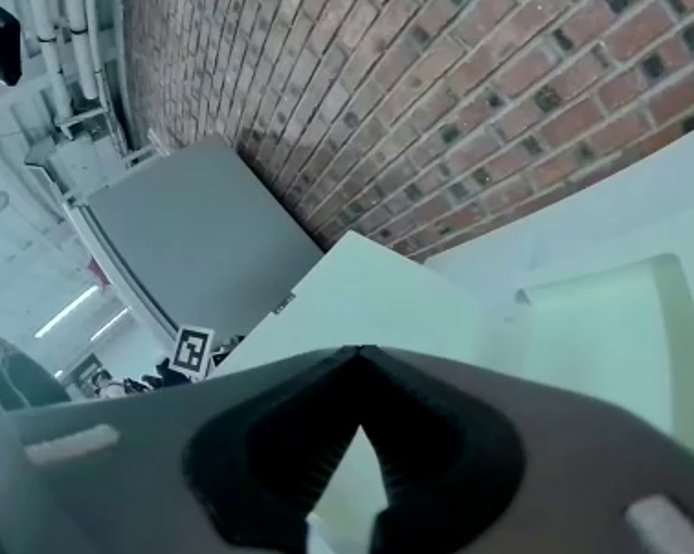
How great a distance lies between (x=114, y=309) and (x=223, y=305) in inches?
177.64

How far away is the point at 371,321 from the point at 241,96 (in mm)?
825

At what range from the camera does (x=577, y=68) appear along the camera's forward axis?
266mm

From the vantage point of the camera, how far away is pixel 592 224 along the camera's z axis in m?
0.323

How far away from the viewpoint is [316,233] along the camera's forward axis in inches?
40.38

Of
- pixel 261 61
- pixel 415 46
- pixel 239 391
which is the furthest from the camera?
pixel 261 61

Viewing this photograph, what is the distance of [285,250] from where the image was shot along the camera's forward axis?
34.77 inches

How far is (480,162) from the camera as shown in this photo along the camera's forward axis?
0.484 m

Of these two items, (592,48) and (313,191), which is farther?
(313,191)

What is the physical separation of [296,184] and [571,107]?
79.3 cm

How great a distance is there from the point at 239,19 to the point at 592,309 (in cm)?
97.0

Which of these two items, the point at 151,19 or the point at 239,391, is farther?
the point at 151,19

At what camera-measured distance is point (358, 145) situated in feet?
2.057

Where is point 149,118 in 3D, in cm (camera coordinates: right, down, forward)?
(-123.1, -90.0, 130.3)

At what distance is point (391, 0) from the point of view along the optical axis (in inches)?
13.22

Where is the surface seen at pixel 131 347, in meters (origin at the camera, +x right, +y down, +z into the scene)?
(-3.316, 1.241, 3.802)

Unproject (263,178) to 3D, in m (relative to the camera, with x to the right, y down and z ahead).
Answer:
(-0.324, -0.365, 0.988)

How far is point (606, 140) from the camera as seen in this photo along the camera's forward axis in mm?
313

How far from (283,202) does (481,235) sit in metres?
0.722

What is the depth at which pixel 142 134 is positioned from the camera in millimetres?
1575

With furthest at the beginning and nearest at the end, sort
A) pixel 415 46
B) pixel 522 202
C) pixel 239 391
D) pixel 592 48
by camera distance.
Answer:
pixel 522 202, pixel 415 46, pixel 592 48, pixel 239 391

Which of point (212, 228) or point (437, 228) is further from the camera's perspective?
point (212, 228)

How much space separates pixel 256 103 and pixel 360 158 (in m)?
0.403
